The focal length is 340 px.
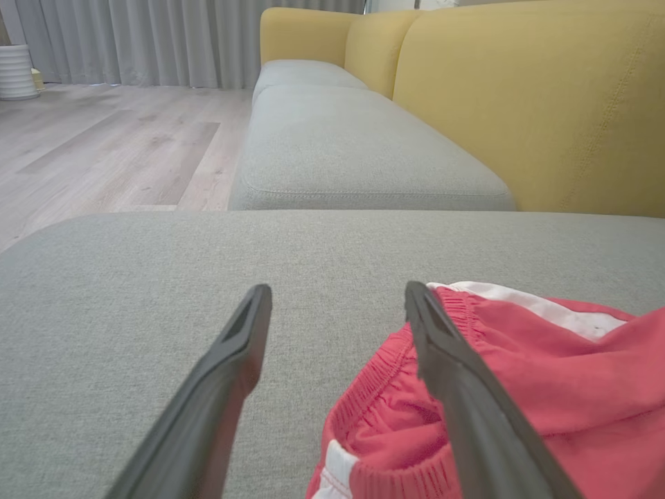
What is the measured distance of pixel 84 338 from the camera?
0.239m

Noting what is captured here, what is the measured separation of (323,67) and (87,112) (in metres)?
1.622

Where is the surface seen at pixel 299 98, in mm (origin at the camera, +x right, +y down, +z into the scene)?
(-106, -489, 1116)

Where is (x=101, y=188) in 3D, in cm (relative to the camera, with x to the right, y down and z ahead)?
(-90.1, -23.7, 131.8)

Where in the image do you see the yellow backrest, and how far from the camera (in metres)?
(550, 104), 0.644 metres

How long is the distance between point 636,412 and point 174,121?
8.347 ft

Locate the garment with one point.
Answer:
(557, 361)

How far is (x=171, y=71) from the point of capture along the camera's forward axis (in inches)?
129.24

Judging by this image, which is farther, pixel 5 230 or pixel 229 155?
pixel 229 155

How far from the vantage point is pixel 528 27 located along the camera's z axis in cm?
72.4

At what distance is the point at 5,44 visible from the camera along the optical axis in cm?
244.3

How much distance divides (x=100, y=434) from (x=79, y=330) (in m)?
0.095

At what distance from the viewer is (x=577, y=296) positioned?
11.94 inches

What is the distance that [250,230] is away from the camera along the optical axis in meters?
0.387

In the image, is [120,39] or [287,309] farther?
[120,39]

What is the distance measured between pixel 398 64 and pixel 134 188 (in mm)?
1207

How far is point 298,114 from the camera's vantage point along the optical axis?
92.4 cm

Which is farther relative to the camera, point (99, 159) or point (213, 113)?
point (213, 113)

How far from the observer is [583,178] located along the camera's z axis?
0.608 meters
